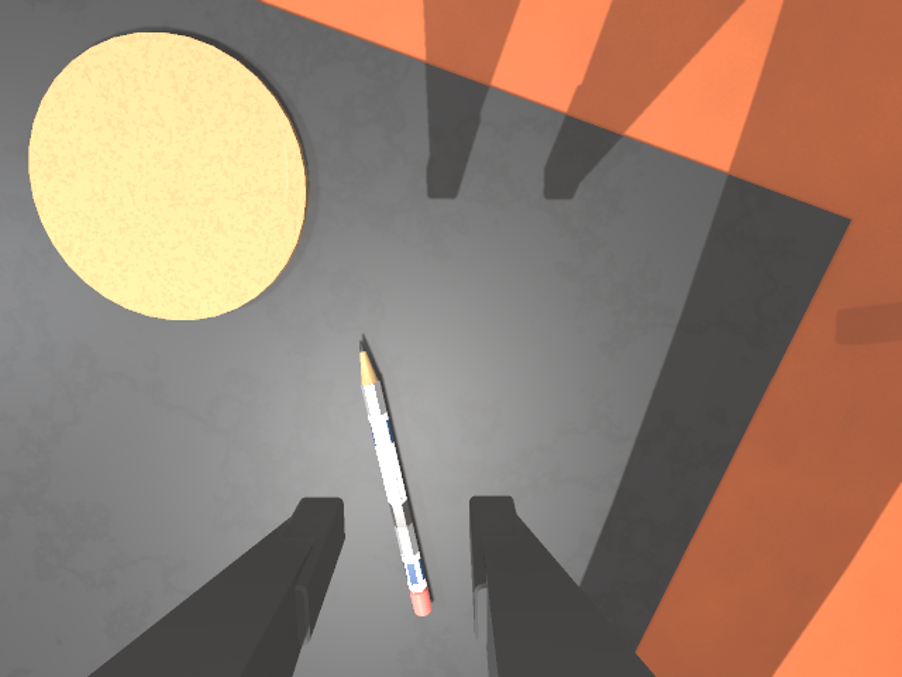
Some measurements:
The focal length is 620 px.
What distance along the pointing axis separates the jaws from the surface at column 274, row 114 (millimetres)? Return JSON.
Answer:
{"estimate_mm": 108}
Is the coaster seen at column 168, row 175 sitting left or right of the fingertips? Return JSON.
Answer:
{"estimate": "left"}
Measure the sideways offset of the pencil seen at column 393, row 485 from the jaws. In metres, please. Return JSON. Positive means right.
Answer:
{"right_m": -0.014}
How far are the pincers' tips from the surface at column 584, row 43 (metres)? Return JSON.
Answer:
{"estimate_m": 0.171}
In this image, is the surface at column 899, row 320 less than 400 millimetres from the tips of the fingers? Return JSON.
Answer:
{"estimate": true}
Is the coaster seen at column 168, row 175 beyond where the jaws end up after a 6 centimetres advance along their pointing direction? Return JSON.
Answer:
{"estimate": true}
